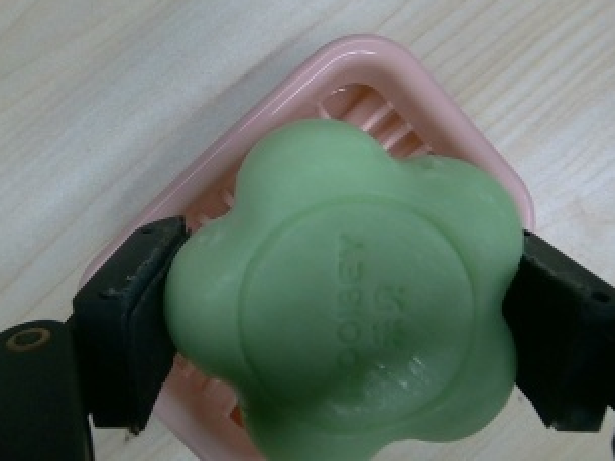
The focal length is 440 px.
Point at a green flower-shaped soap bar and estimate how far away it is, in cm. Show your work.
Position in the image: (335, 286)
Edges: (168, 289), (505, 289)
Size in pixels = 505 - 168 = 337 px
Physical size ≈ 5.8 cm
Depth = focal length × physical size / size in pixels = 440 × 5.8 / 337 = 7.6 cm
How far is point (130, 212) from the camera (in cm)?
15.0
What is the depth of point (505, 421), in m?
0.16
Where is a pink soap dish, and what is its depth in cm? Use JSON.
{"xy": [363, 83], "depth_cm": 13.0}
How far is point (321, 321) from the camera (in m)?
0.07
